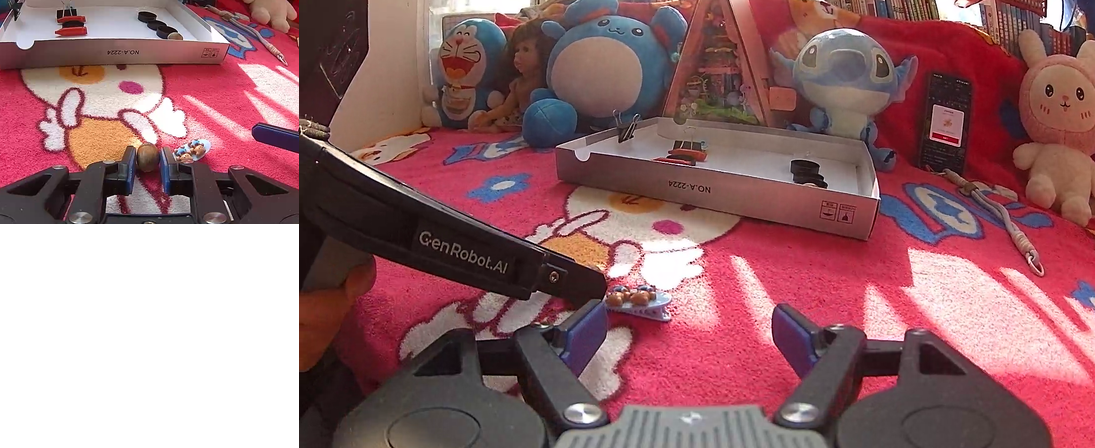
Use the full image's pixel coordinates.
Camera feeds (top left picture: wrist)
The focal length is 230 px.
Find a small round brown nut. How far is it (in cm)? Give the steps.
Pixel: (147, 156)
Edge pixels: (147, 143), (149, 172)
Size in pixels = √((149 − 147)² + (172 − 143)²) = 29 px
Physical size ≈ 2.1 cm
Distance from the camera = focal length × physical size ÷ size in pixels = 230 × 2.1 ÷ 29 = 16.7 cm
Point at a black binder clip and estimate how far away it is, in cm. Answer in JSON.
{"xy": [67, 10], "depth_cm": 33.8}
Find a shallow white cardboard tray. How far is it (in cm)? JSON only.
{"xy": [111, 53], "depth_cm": 25.3}
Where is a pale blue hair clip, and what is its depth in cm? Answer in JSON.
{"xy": [194, 147], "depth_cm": 17.7}
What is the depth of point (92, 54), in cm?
24.7
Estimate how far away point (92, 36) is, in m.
0.315
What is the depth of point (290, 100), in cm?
28.4
